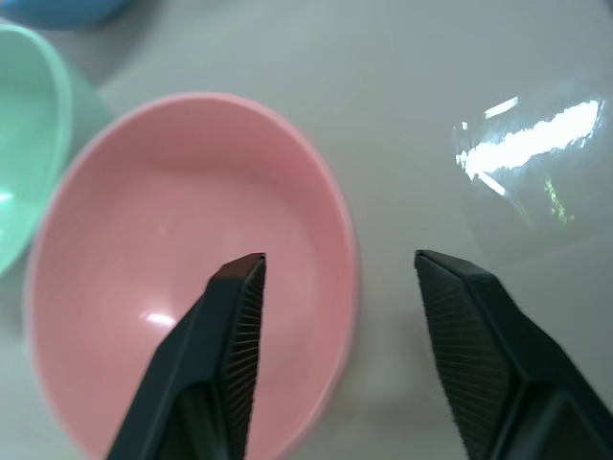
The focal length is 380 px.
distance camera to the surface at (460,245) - 15.6 cm
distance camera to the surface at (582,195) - 14.4 cm
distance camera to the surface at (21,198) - 24.3 cm
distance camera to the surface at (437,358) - 8.8 cm
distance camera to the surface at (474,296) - 7.1 cm
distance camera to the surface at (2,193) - 24.6 cm
